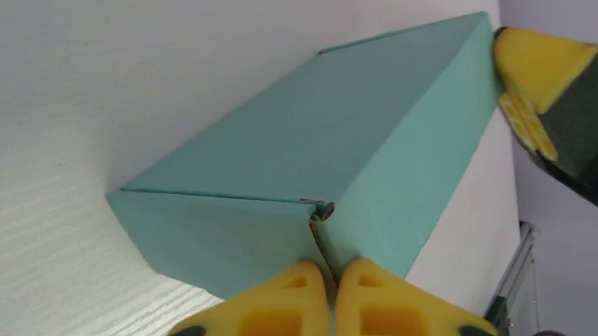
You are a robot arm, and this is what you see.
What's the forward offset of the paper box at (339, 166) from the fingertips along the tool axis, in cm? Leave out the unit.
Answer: 1.7
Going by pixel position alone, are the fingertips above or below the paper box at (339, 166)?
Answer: Below.
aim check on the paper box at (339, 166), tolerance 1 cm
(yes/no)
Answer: No.
